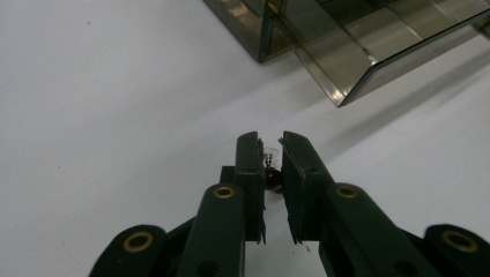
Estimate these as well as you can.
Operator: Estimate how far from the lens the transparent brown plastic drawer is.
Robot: 10.7cm
